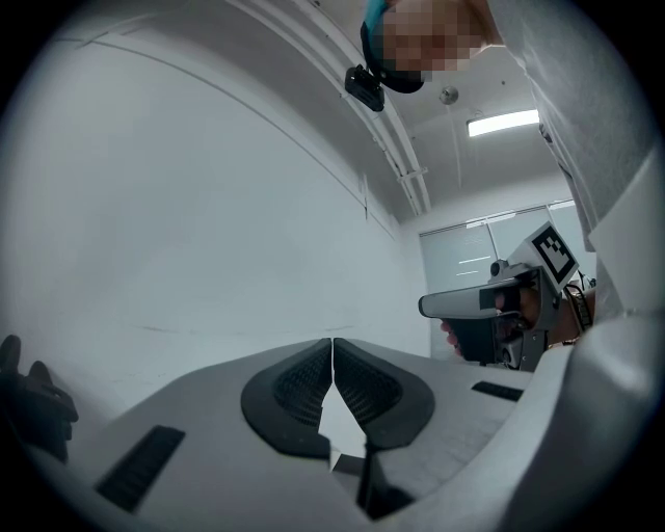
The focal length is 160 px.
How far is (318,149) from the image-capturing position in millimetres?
1058

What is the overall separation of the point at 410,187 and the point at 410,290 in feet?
4.730

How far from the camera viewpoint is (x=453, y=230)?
198.4cm

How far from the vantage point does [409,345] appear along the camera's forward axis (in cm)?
189.7

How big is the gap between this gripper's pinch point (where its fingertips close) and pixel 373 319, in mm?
1206

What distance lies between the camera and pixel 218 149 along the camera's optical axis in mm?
461

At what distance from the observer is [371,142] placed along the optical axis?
1.908 m

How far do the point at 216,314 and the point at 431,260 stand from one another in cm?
252.0

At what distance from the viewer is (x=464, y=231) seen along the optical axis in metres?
1.871

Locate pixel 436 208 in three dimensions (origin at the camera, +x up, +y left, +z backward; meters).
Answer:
(0.916, -1.691, -2.176)

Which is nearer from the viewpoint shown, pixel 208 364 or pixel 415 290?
pixel 208 364

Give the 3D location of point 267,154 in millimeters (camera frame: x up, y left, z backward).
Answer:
(553, 322, -654)

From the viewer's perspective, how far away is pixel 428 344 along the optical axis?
1.821 m

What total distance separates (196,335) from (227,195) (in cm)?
48.7

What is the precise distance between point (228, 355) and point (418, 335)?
226.3cm

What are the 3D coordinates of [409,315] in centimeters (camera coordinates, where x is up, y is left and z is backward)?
(-72.4, -111.3, -205.3)

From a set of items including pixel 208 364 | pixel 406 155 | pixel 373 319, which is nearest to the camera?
pixel 208 364

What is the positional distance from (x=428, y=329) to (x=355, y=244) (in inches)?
67.66

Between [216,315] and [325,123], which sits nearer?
[216,315]

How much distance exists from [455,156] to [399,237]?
175.6 centimetres

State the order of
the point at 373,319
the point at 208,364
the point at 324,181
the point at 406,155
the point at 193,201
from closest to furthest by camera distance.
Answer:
the point at 208,364, the point at 193,201, the point at 324,181, the point at 373,319, the point at 406,155

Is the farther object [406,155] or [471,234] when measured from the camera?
[471,234]

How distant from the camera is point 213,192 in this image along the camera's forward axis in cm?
45.1

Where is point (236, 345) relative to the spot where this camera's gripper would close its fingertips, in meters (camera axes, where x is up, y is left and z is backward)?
(-0.218, 0.330, -0.335)

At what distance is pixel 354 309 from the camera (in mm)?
1016

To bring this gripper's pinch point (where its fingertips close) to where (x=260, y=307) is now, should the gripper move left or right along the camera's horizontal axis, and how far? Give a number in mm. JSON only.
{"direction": "left", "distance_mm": 275}

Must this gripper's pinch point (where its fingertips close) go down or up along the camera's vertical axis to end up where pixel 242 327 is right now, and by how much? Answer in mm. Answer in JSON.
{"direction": "down", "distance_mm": 163}
